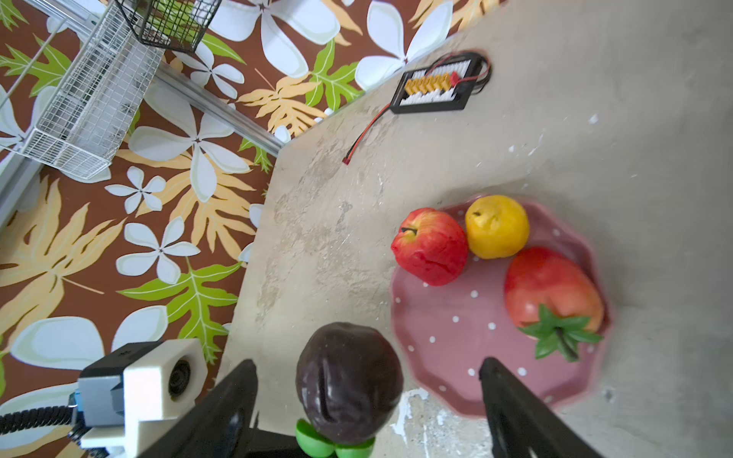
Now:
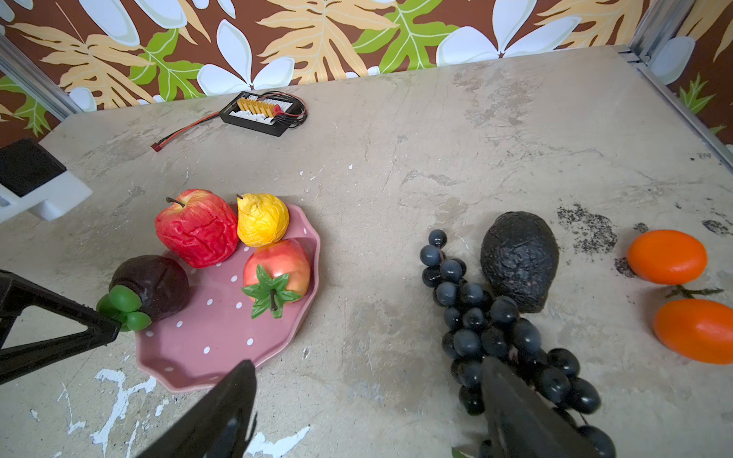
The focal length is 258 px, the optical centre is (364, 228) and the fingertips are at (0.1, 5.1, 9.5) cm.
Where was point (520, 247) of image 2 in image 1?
out of view
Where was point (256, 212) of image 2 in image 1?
[496, 226]
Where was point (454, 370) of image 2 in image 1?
out of view
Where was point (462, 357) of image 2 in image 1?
out of view
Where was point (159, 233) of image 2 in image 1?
[400, 260]
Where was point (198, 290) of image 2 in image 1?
[441, 307]
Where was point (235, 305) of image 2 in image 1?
[487, 325]
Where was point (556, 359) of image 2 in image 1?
out of view
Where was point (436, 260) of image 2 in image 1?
out of view
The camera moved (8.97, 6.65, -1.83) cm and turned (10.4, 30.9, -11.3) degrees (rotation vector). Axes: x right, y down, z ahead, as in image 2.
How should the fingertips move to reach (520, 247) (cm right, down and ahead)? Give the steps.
In image 1: out of view, so can't triangulate
Depth: about 20.3 cm
Right of the camera = (x - centre x) * depth / focal length = (520 - 364) * 20.3 / 258 = 12.3 cm
Down from the camera = (y - centre y) * depth / focal length = (247 - 228) * 20.3 / 258 = 1.5 cm
Offset = (right, down, depth) - fingertips = (12.3, 1.5, 20.3) - (0.1, 5.1, 9.5) = (12.2, -3.6, 10.8) cm
Would the fingertips close on that exact spot? no
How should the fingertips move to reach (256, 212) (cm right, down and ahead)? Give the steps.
In image 1: (496, 226)
Lens distortion: small
With the camera's turn undone = (496, 226) rotated by (-10.4, -30.9, 11.3) degrees = (342, 282)
Shift in x = 342 - 256 = 86 px
Pixels from centre = 342 - 364 = -22 px
Depth = (focal length * move right - pixels from centre * move ahead) / shift = (258 * 8.97 - (-22) * (-1.83)) / 86 = (2314.26 - 40.26) / 86 = 2274 / 86 = 26.4 cm
Right of the camera: about -11.2 cm
Down from the camera: about -1.5 cm
Offset = (right, down, depth) - fingertips = (-11.2, -1.5, 26.4) - (0.1, 5.1, 9.5) = (-11.3, -6.6, 16.9) cm
Would the fingertips close on that exact spot? no
